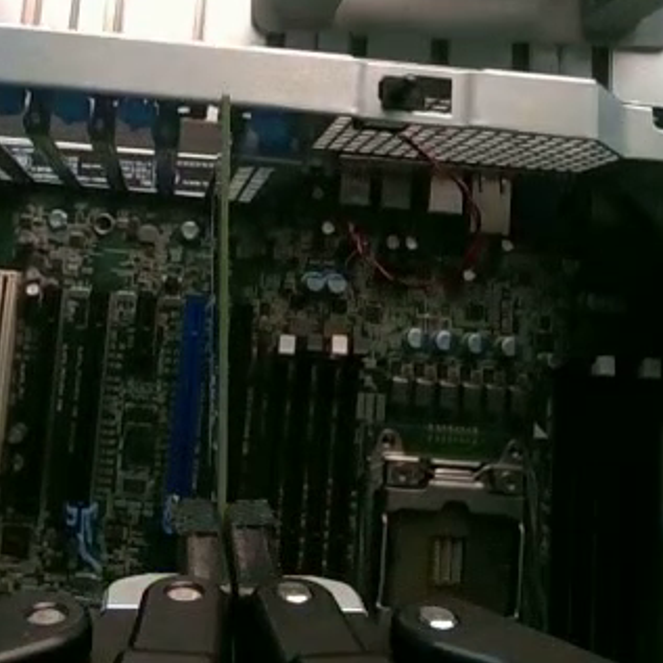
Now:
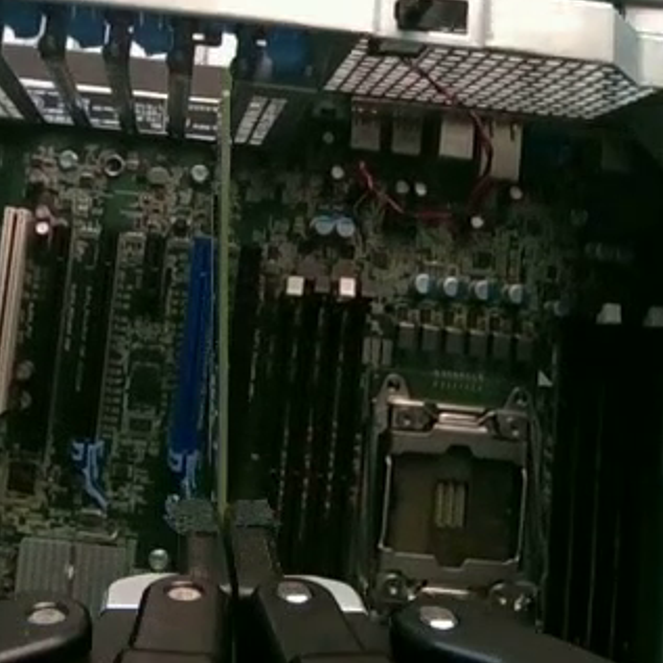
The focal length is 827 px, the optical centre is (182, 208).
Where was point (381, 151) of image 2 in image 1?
[371, 205]
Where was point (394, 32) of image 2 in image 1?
[378, 112]
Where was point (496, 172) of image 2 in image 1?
[487, 227]
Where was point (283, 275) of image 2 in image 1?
[275, 331]
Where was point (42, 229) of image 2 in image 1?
[33, 290]
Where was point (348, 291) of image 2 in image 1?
[340, 349]
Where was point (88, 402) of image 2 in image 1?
[82, 464]
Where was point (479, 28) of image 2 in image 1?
[463, 105]
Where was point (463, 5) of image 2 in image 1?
[446, 83]
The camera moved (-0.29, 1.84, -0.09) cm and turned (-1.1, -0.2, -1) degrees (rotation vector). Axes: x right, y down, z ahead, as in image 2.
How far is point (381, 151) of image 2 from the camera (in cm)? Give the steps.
In image 1: (371, 205)
Lens distortion: small
Without the rotation = (371, 205) rotated by (1.1, 0.2, 1) degrees = (374, 192)
Disparity in y = 192 - 151 = 41 px
Pixels from centre = 192 - 208 = -16 px
Depth = (focal length · move down - pixels from centre · move ahead) / disparity = (827 · 1.84 - (-16) · (-0.09)) / 41 = (1521.68 - 1.44) / 41 = 1520.24 / 41 = 37.1 cm
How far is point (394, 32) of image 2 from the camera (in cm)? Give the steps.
In image 1: (378, 112)
Lens distortion: small
Without the rotation = (378, 112) rotated by (1.1, 0.2, 1) degrees = (383, 99)
Disparity in y = 99 - 32 = 67 px
Pixels from centre = 99 - 208 = -109 px
Depth = (focal length · move down - pixels from centre · move ahead) / disparity = (827 · 1.84 - (-109) · (-0.09)) / 67 = (1521.68 - 9.81) / 67 = 1511.87 / 67 = 22.6 cm
